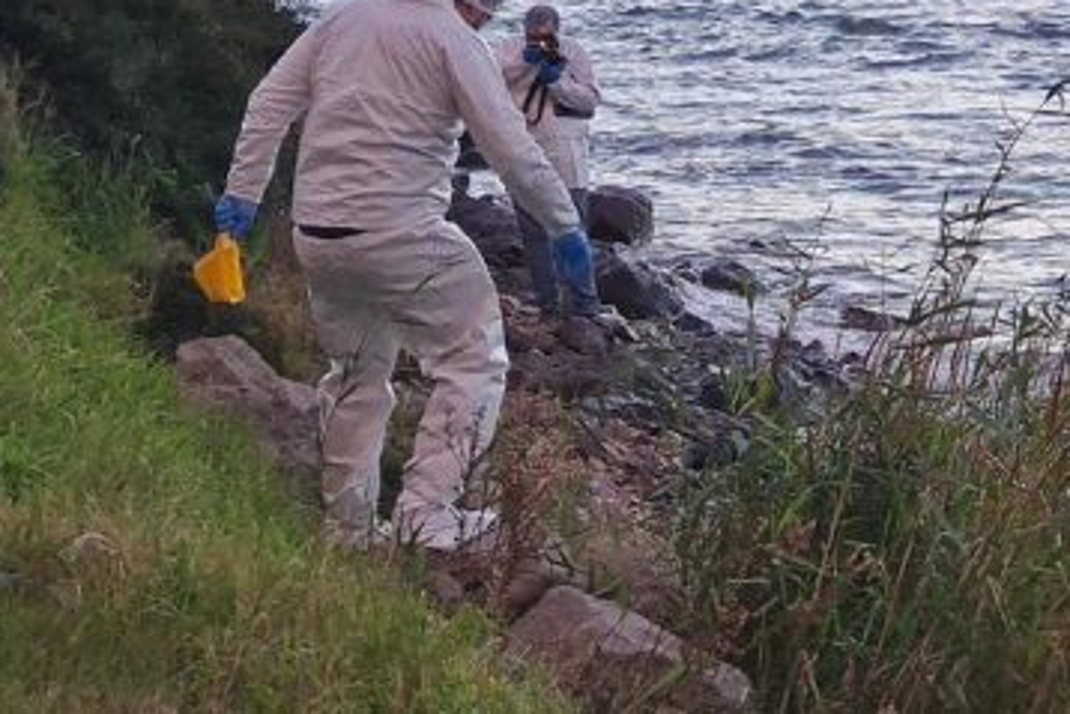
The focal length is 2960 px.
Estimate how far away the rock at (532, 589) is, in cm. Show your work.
Opposite edges: (503, 612), (565, 570)
Actual size ≈ 21.9 cm
Size in the image = sqrt((565 - 503)^2 + (612 - 570)^2) = 75 px
Depth = focal length * actual size / size in the image = 2960 * 21.9 / 75 = 864.3 cm
